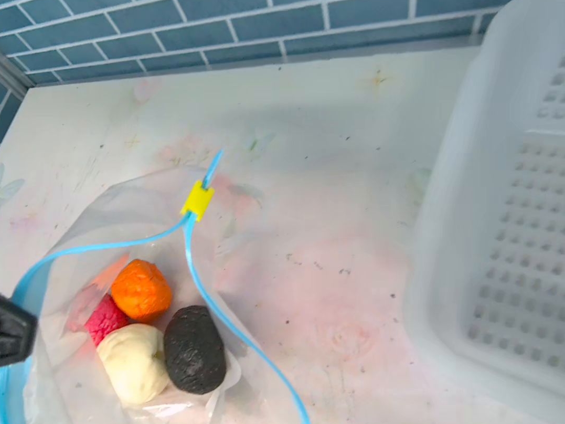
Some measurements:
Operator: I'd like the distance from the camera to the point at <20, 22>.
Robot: About 54.9 cm.
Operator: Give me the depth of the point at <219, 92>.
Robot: That's 49.8 cm.
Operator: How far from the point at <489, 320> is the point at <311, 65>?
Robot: ~32.4 cm
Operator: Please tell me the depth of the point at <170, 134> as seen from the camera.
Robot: Close to 48.8 cm.
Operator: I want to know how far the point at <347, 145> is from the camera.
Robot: Roughly 41.1 cm from the viewpoint.
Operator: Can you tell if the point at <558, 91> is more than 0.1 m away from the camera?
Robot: yes
